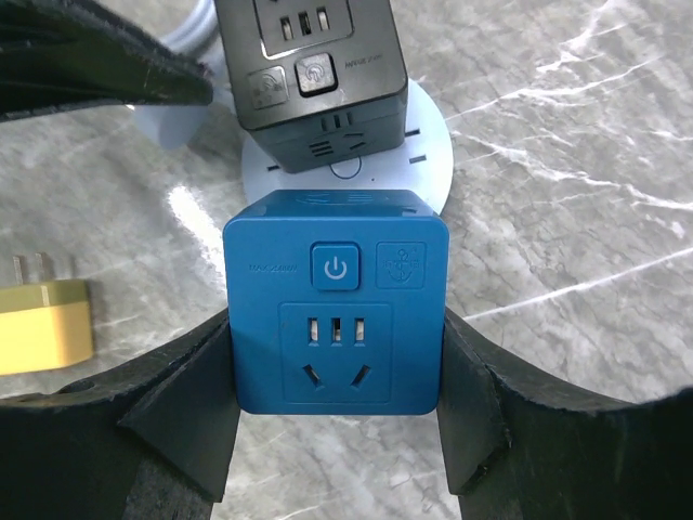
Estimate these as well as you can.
Please compute the straight-line distance between pixel column 527, row 441 and pixel column 332, row 320. Use cm.
Answer: 6.5 cm
Tell me the distance between the camera and pixel column 332, row 320. Use cm.
Answer: 11.6 cm
is pixel column 353, row 43 behind pixel column 177, row 134 depth-wise
Write 1 for yes and 0 for no.
Answer: 0
camera to pixel column 324, row 459 distance pls
Use cm.
Answer: 22.7 cm
If I'm looking through this camera, how far away is pixel column 527, row 441? Use cm.
Answer: 5.9 cm
How far does the camera sit from pixel column 173, row 186? Use cm.
Answer: 23.6 cm
